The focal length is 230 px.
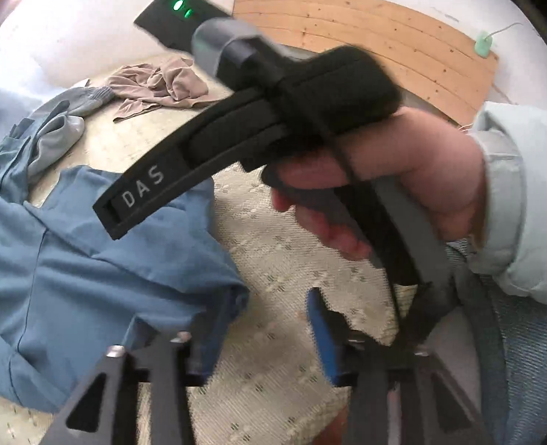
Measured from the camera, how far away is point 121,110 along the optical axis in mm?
389

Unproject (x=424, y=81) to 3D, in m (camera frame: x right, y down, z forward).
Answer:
(0.614, -0.582, 0.634)

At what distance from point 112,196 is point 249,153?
7.5 centimetres

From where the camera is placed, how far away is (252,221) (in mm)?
234

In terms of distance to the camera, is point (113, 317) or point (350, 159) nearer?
point (350, 159)

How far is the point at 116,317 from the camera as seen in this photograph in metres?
0.136

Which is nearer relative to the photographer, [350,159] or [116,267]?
[350,159]

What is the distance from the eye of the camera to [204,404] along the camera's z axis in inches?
4.77

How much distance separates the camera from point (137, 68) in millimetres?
422

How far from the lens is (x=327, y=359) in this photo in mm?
71

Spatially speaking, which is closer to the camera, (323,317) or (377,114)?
(377,114)

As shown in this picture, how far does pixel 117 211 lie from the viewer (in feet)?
0.320

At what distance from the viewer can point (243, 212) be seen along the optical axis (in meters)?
0.241

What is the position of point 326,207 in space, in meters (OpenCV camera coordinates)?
(0.029, -0.008, 0.121)

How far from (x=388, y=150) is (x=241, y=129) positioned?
0.188 feet

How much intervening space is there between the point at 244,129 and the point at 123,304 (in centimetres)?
15.8

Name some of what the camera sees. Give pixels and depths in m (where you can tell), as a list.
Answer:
- wooden headboard (381, 36)
- blue garment (87, 275): 0.146 m

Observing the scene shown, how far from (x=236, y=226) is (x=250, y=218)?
0.73 inches
